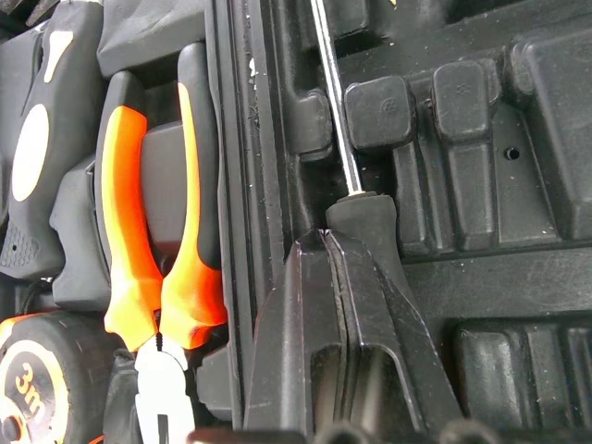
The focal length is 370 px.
Compute the depth of pixel (369, 110) in camera coordinates. Use m.

0.102 m.

Does pixel (44, 33) appear closer to the camera than pixel (235, 166) in this picture? Write 1 for yes and 0 for no.

0

Check: pixel (398, 182) nearer than 0.05 m to camera? Write 1 for yes and 0 for no.

0

Can you tell how far pixel (120, 117) is from the camera, in m?

0.133 m.

Need depth of pixel (196, 396) from the camera. Use m.

0.113 m.

How far does pixel (201, 241) lie from the point of view of this shot, in m?

0.113 m.

